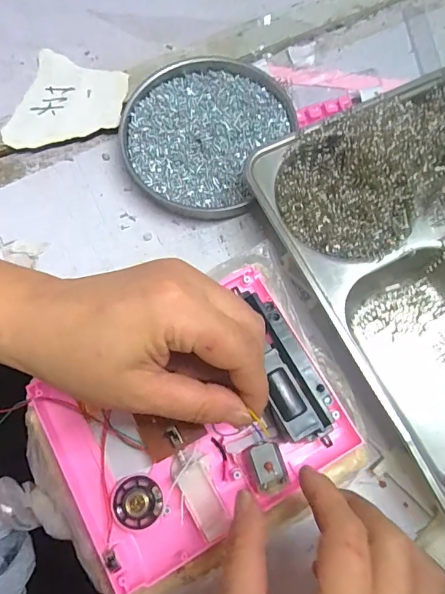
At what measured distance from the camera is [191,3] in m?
0.404

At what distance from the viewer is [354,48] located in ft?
1.294

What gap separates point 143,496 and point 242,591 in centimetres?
8.3

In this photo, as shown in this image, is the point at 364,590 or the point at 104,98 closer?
the point at 364,590

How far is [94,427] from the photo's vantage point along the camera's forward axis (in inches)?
11.09

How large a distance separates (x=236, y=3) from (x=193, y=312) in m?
0.342

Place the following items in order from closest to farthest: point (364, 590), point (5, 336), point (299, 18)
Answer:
point (364, 590) → point (5, 336) → point (299, 18)

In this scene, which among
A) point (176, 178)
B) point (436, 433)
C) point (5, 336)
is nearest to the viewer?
point (5, 336)

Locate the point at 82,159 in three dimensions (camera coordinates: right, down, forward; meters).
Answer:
(-0.116, -0.114, 0.369)

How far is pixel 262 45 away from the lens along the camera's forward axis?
0.389m

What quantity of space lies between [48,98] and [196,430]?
11.81 inches

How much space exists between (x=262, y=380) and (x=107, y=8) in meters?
0.377

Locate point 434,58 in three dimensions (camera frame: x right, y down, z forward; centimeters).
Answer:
(18.8, -21.2, 39.3)

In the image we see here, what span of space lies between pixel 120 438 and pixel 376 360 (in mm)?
182

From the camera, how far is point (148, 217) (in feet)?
1.159

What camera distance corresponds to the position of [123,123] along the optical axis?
0.357 metres

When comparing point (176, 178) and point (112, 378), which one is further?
point (176, 178)

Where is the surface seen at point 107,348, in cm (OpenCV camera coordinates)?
(-4.9, 2.2, 19.0)

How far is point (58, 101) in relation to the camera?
0.373m

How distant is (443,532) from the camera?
0.284 metres

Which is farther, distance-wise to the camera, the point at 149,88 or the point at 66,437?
the point at 149,88

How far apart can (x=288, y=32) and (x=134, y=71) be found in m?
0.141

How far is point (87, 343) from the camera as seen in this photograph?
192mm
